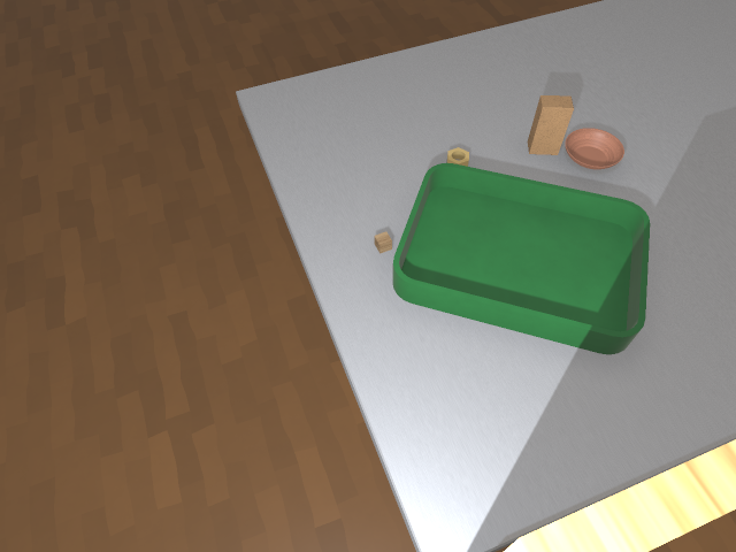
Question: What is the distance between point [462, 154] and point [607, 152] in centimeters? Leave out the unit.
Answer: 22.8

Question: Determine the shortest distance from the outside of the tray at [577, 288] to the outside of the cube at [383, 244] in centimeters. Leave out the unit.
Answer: 1.5

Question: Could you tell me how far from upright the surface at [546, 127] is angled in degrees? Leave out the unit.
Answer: 0

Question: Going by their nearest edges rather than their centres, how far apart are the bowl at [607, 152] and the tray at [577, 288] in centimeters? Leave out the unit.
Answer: 7.6

